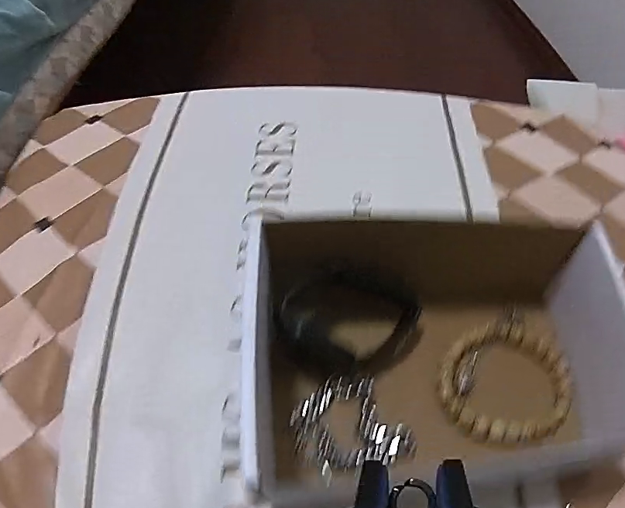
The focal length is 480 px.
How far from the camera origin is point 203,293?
0.279 meters

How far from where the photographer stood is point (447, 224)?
0.739 feet

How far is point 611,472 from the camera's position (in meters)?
0.207

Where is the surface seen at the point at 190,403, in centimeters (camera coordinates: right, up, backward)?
(-6.6, -7.5, -23.8)

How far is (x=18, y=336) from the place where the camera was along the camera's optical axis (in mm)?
262

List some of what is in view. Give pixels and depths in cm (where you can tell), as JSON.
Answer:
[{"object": "open box", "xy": [613, 357], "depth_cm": 20.0}, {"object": "black band", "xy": [345, 319]}, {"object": "patterned cloth", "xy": [16, 365], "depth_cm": 25.0}, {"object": "small dark ring", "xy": [412, 503]}, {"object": "gold beaded bracelet", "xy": [509, 384]}, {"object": "silver chain bracelet", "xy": [349, 428]}]

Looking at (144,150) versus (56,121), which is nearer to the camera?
(144,150)

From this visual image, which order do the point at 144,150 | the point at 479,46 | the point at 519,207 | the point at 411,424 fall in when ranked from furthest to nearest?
1. the point at 479,46
2. the point at 144,150
3. the point at 519,207
4. the point at 411,424

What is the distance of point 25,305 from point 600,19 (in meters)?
1.381

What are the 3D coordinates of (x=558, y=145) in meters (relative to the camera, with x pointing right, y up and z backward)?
(0.210, 0.106, -0.377)

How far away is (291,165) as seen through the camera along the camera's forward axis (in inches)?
13.56

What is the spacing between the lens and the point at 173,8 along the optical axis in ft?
5.082

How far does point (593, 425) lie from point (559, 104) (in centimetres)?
82.6

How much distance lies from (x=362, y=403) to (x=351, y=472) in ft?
0.122

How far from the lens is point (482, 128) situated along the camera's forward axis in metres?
0.381

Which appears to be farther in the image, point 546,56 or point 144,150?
point 546,56

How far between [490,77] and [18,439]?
1411 millimetres

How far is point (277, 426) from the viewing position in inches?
8.96
